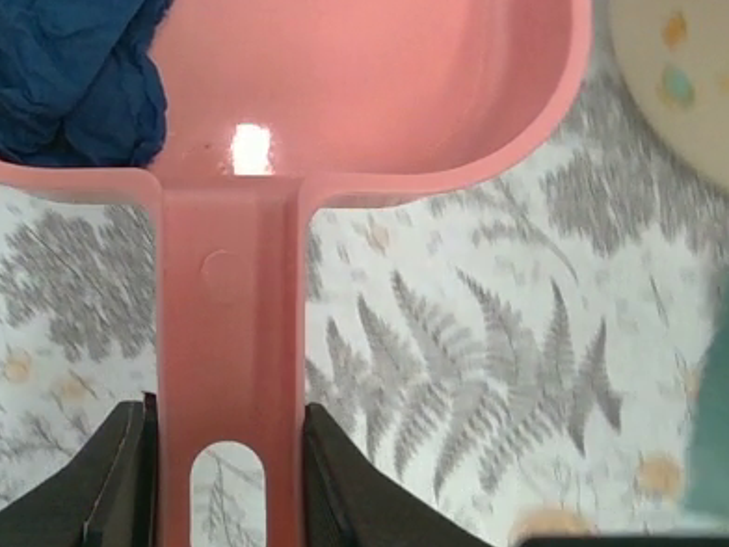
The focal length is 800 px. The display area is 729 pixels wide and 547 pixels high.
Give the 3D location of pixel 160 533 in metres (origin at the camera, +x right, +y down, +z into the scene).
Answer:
(-0.034, 0.043, 0.127)

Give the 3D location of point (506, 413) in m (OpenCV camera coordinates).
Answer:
(0.062, 0.063, 0.368)

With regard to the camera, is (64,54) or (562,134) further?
(562,134)

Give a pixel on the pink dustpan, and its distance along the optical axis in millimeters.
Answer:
[343,43], 183 millimeters

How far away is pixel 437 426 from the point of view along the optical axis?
14.34 inches

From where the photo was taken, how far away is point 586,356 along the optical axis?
37.7 cm

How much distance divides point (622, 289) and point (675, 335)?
1.22 inches

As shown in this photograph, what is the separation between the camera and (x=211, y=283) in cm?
13.9

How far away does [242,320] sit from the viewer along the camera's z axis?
0.140m

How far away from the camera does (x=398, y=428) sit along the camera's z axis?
0.362 m

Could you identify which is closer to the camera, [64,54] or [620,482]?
[64,54]

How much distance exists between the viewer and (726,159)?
366mm

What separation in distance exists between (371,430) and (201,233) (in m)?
0.237

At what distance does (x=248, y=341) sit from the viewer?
0.458 feet

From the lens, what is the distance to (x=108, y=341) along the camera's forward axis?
14.14 inches

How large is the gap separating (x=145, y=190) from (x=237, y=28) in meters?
0.058

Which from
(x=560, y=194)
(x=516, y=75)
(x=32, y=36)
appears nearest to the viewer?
(x=32, y=36)

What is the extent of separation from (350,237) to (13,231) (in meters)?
0.161
